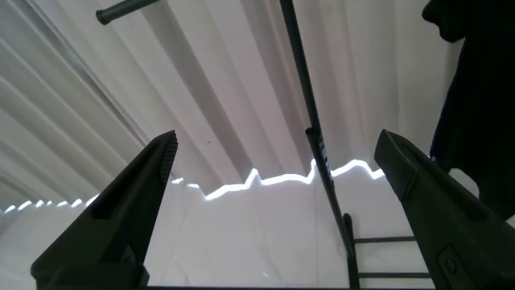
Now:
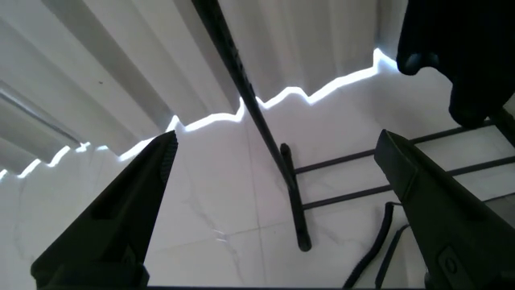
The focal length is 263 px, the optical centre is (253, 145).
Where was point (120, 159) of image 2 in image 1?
[206, 198]
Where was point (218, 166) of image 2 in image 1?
[286, 221]
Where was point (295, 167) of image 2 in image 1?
[355, 237]
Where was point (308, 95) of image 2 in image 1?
[372, 170]
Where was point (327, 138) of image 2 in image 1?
[387, 215]
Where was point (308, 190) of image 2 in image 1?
[365, 260]
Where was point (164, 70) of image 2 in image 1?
[257, 138]
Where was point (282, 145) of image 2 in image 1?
[345, 214]
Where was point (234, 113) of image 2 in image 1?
[306, 175]
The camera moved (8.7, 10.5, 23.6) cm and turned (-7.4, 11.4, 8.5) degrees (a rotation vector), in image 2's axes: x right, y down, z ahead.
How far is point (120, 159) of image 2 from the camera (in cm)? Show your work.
Same point in image 1: (206, 198)
Lens distortion: small
Corrected for the turn = (206, 198) rotated by (7.4, -11.4, -8.5) degrees = (157, 176)
Shift in x = 157 − 120 = 37 px
Pixels from centre = 157 − 253 = -96 px
Depth = (focal length × move right − pixels from centre × move ahead) ÷ shift = (263 × 8.7 − (-96) × 23.6) ÷ 37 = (2288.1 − (-2265.6)) ÷ 37 = 4553.7 ÷ 37 = 123.1 cm
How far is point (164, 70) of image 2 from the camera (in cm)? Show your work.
Same point in image 1: (257, 138)
Lens distortion: small
Corrected for the turn = (257, 138) rotated by (7.4, -11.4, -8.5) degrees = (200, 107)
Shift in y = 107 − 70 = 37 px
Pixels from centre = 107 − 145 = -38 px
Depth = (focal length × move down − pixels from centre × move ahead) ÷ shift = (263 × 10.5 − (-38) × 23.6) ÷ 37 = (2761.5 − (-896.8)) ÷ 37 = 3658.3 ÷ 37 = 98.9 cm
